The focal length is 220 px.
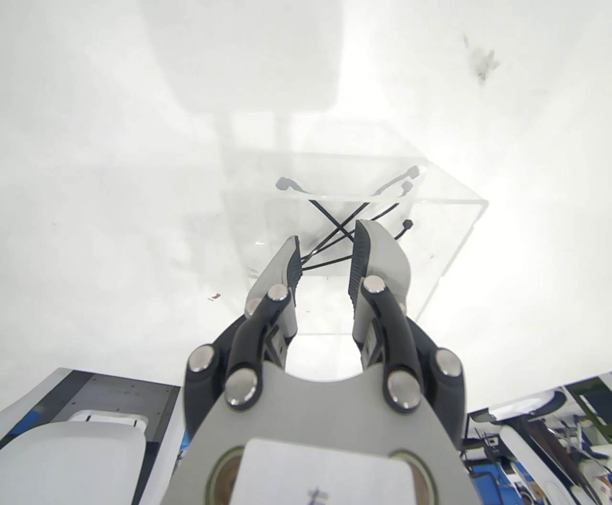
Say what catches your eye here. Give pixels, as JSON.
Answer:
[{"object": "clear box", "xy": [444, 202]}, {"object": "zip ties", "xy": [341, 226]}]

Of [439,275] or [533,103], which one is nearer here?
[533,103]

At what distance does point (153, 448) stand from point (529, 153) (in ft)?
1.820

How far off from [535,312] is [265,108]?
283 millimetres

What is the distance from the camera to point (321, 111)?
0.093 m

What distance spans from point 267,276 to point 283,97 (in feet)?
0.250

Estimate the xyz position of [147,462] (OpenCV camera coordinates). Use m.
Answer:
(-0.251, 0.321, 0.300)

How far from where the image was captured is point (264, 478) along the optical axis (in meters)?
0.043

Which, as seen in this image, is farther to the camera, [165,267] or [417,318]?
[417,318]

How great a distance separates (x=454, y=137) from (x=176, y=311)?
0.227m

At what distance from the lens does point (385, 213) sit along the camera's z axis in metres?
0.127

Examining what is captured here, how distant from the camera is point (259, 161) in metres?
0.105

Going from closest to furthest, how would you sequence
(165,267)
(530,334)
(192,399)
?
(192,399), (165,267), (530,334)

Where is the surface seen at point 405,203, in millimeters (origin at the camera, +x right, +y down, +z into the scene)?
(47, -19, 123)

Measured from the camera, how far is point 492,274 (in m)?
0.167

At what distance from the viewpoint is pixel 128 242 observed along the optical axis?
0.130m

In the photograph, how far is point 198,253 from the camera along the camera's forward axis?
0.455 feet

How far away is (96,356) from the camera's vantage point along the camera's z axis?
0.215 metres
